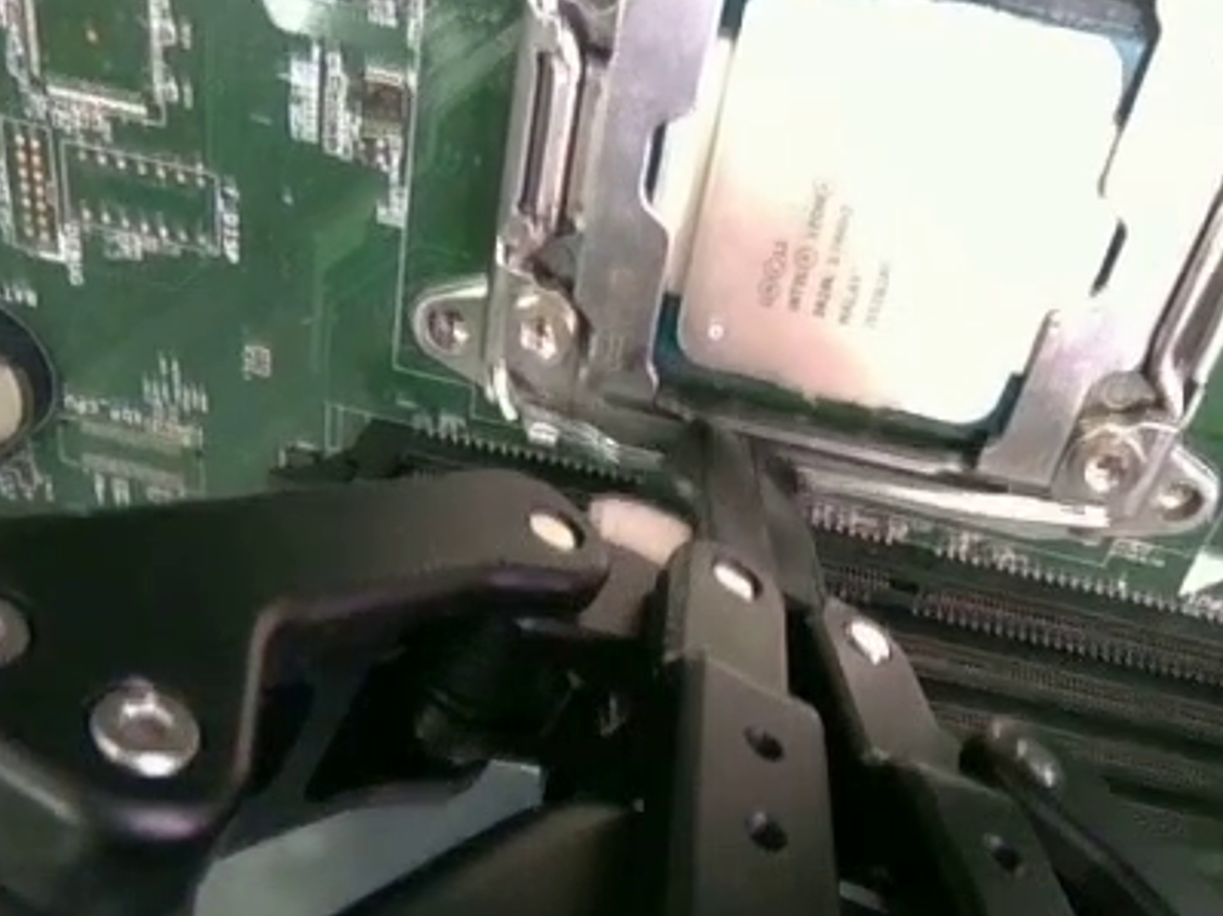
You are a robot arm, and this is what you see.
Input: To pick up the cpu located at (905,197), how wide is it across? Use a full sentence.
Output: The width across the cpu located at (905,197) works out to 4.4 centimeters.
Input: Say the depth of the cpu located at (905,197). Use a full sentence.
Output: The cpu located at (905,197) appears at a camera distance of 13.0 centimeters.
